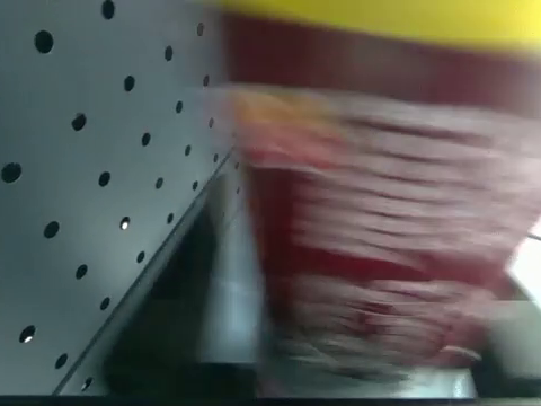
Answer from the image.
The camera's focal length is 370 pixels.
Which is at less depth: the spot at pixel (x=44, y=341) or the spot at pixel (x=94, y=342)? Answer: The spot at pixel (x=44, y=341)
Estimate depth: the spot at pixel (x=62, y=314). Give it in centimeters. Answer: Approx. 12.6cm
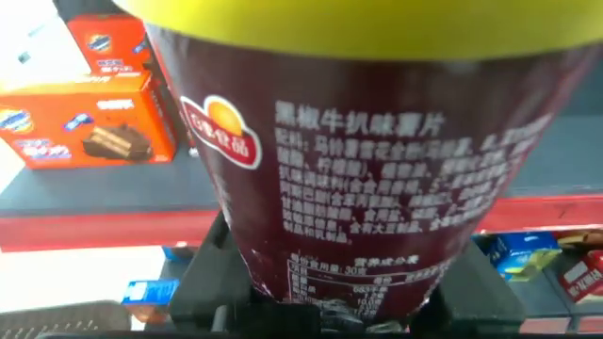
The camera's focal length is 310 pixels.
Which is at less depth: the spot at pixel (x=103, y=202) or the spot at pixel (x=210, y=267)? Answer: The spot at pixel (x=210, y=267)
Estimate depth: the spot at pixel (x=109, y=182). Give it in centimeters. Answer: Approx. 33.7cm
